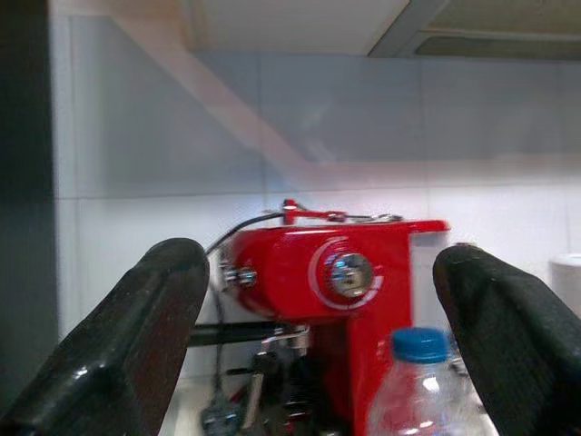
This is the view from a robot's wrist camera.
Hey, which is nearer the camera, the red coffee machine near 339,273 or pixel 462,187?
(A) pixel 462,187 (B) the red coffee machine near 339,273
(B) the red coffee machine near 339,273
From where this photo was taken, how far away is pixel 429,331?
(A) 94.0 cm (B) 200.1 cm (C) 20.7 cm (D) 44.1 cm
(C) 20.7 cm
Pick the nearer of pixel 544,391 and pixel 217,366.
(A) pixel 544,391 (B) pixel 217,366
(A) pixel 544,391
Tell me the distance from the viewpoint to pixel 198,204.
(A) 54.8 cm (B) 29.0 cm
(A) 54.8 cm
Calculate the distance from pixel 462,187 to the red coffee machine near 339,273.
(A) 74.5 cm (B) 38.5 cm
(B) 38.5 cm
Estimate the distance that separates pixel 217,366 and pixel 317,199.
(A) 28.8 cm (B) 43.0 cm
(A) 28.8 cm
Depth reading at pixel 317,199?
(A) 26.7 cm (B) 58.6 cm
(B) 58.6 cm
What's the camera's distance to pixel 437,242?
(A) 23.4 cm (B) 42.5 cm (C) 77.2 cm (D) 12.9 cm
(B) 42.5 cm
